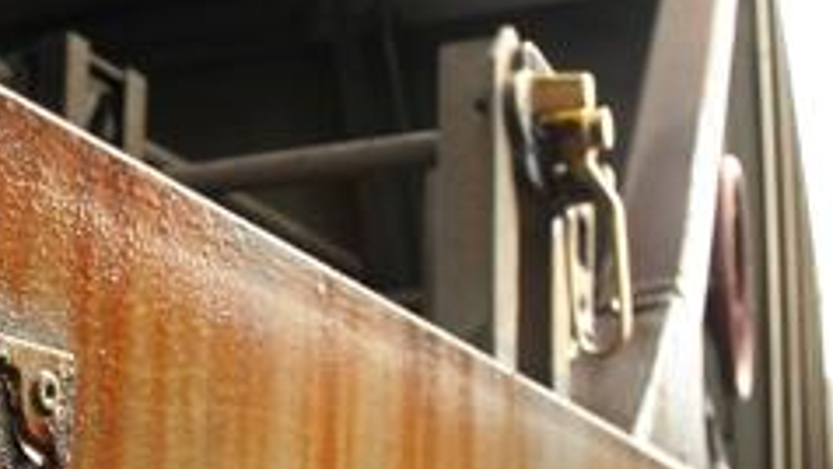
> What's the difference between how far the spot at pixel <565, 124> is and how far the spot at pixel <183, 362> is from the camera?
0.70 m
> What's the difference between how far the spot at pixel <544, 218> is and how far the spot at pixel <323, 400> is from the camera?
0.64 m
> Need depth of the latch located at <575, 201> from the camera.
1.51 m
